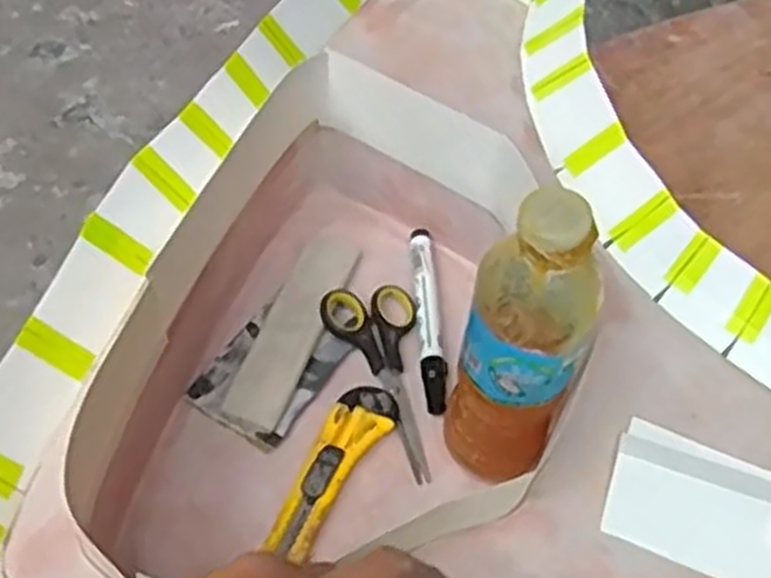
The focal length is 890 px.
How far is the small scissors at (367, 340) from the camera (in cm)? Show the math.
Opposite edges: (322, 298), (430, 481)
Actual size parallel to the image plane: about 13.5 cm
Apparent size = sqrt((430 - 322)^2 + (481 - 298)^2) = 212 px
Distance from the camera = focal length * actual size / apparent size = 890 * 13.5 / 212 = 56.7 cm
